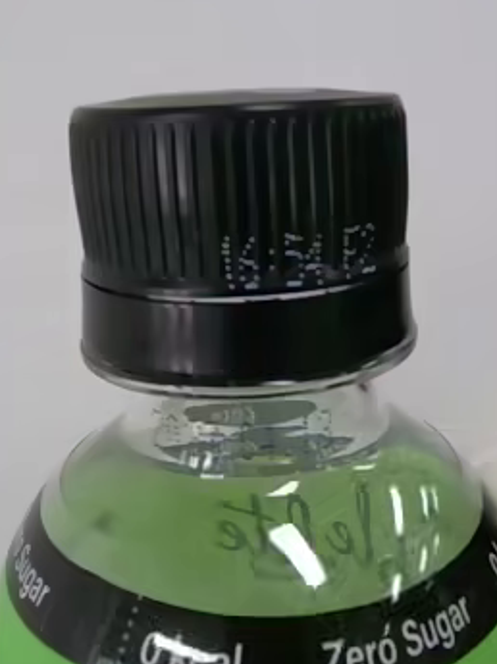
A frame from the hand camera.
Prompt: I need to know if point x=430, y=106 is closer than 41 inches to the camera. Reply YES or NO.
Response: YES

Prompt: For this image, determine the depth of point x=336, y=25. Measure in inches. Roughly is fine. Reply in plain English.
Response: The depth is 20 inches.

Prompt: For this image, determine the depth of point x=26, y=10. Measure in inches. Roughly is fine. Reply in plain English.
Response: 19 inches.

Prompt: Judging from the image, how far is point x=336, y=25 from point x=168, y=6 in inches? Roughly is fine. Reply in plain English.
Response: Around 4 inches, point to point.

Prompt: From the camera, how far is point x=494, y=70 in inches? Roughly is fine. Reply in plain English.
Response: About 21 inches from the camera.

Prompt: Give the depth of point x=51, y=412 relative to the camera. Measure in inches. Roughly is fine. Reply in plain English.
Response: Close to 20 inches.

